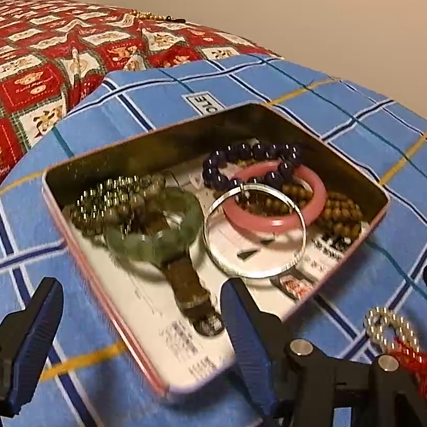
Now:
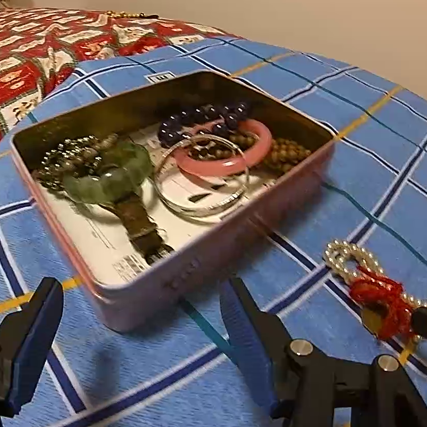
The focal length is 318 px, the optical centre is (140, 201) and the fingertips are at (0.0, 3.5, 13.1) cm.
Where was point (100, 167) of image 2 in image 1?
[144, 215]
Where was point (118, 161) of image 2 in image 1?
[162, 206]
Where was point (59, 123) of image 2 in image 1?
[99, 159]
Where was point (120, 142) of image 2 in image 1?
[166, 186]
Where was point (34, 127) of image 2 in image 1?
[71, 162]
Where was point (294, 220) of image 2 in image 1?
[341, 285]
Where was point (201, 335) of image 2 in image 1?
[249, 411]
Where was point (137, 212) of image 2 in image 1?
[188, 276]
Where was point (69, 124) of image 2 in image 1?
[109, 160]
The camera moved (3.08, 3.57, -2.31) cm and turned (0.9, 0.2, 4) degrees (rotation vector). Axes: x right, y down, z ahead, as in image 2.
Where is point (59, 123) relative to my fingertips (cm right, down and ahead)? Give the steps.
In image 1: (99, 159)
Lens distortion: too large to triangulate
Depth by eye ≈ 22.7 cm
Right of the camera ≈ -6.0 cm
Down from the camera ≈ -5.9 cm
Offset = (right, down, depth) − fingertips = (-6.0, -5.9, 22.7) − (0.0, 3.5, 13.1) = (-6.0, -9.4, 9.6) cm
Is that point where the fingertips would close? no
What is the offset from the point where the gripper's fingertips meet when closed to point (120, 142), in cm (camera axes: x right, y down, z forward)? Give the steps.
In image 1: (166, 186)
Lens distortion: small
Corrected for the turn = (166, 186) rotated by (-0.9, -0.2, -4) degrees = (164, 189)
Parallax in y = 189 − 142 = 47 px
Pixels from centre = 189 − 201 = -12 px
Depth = (focal length × move down − pixels from centre × move ahead) / parallax = (318 × 3.57 − (-12) × (-2.31)) / 47 = (1135.26 − 27.72) / 47 = 1107.54 / 47 = 23.6 cm
Right of the camera = (x − centre x) × depth / focal length = (120 − 140) × 23.6 / 318 = -1.5 cm
Down from the camera = (y − centre y) × depth / focal length = (142 − 201) × 23.6 / 318 = -4.4 cm
Offset = (right, down, depth) − fingertips = (-1.5, -4.4, 23.6) − (0.0, 3.5, 13.1) = (-1.5, -7.9, 10.5) cm
Is that point where the fingertips would close? no
